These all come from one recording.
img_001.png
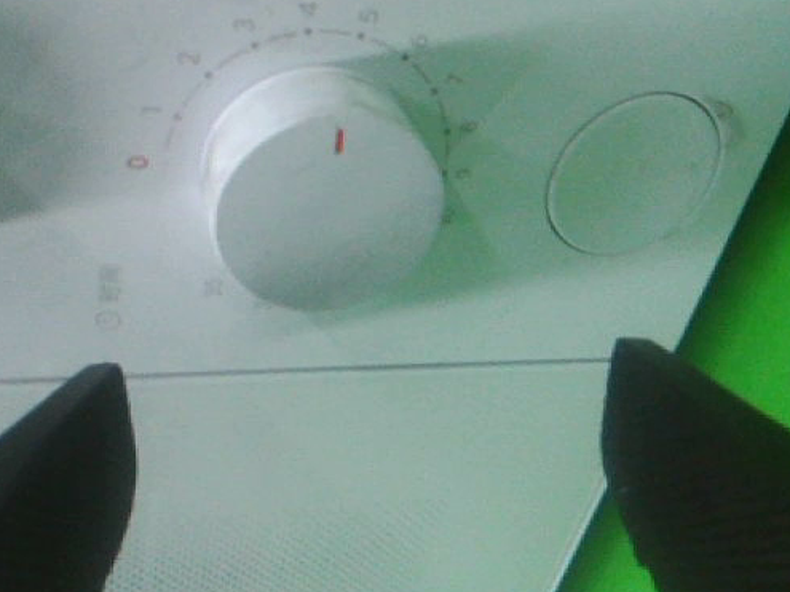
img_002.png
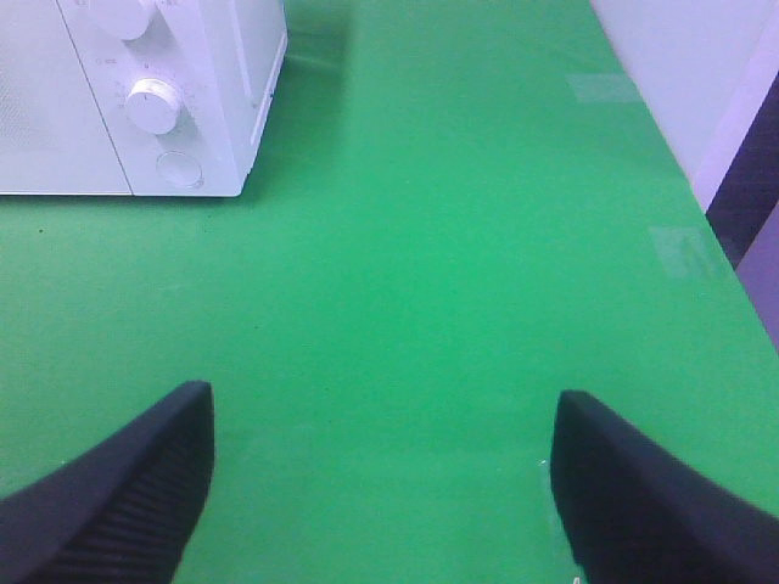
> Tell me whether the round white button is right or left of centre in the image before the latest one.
right
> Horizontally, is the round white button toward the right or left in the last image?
left
